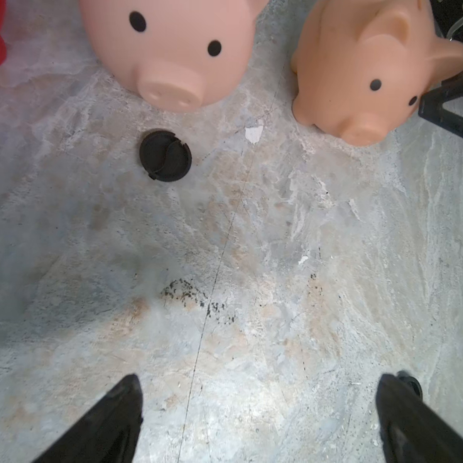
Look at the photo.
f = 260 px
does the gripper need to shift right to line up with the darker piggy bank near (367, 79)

yes

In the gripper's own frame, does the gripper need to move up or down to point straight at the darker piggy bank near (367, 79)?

up

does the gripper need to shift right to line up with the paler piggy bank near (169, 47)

no

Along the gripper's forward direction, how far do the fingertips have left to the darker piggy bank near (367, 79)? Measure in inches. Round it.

approximately 6 inches

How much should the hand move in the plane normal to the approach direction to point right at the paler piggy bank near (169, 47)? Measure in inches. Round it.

left 2 inches and up 4 inches

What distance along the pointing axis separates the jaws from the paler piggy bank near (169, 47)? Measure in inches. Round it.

approximately 4 inches

